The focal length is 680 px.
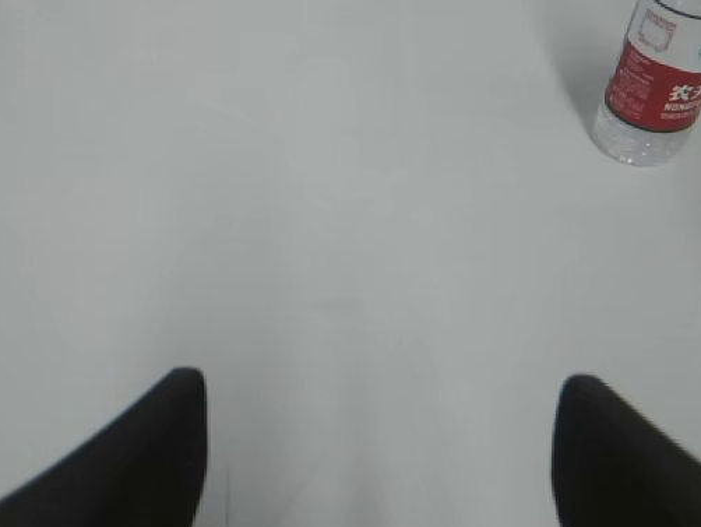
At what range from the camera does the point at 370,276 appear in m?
0.399

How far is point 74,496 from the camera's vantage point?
0.267 ft

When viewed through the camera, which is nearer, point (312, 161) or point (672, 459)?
point (672, 459)

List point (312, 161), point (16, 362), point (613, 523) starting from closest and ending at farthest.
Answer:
point (613, 523) → point (16, 362) → point (312, 161)

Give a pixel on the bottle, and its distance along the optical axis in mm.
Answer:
(670, 65), 382 mm

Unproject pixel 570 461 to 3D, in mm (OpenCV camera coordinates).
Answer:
(30, 27, 96)

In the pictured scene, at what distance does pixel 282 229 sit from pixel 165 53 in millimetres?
206

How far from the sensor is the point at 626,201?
0.431 metres

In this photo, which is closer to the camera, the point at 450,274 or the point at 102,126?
the point at 450,274

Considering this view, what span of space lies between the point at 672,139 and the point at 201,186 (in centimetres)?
30.1

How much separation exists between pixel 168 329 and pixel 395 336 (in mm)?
124

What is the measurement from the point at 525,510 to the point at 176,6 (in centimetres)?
47.0

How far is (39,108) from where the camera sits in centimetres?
49.1

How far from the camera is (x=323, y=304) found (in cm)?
38.8

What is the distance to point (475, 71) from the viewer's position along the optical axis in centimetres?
51.6

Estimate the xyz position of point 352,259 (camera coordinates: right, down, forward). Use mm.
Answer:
(1, -3, 407)

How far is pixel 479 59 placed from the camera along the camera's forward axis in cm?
52.6

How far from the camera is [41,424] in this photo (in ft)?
1.143
